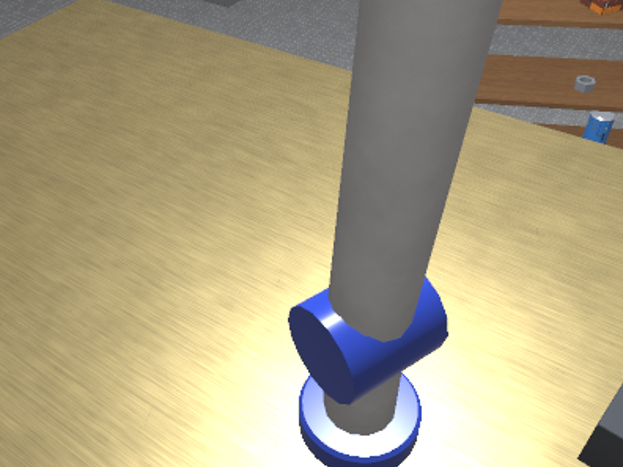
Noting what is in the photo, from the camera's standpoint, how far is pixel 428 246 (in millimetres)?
429

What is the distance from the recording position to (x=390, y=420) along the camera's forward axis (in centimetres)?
59.9

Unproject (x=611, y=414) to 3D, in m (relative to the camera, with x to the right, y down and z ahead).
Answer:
(0.259, 0.157, 0.578)

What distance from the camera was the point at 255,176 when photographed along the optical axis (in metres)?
0.925

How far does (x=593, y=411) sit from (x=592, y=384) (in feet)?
0.104

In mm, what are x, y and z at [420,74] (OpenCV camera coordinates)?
(53, -77, 319)

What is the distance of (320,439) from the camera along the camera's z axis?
1.924 ft

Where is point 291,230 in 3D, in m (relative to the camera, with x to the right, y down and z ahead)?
(-0.027, -0.004, 0.842)

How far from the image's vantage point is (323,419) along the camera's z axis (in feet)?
1.974

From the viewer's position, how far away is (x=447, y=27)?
11.86 inches

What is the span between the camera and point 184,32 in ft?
4.145

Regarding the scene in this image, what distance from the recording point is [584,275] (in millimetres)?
783

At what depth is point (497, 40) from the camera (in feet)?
8.325
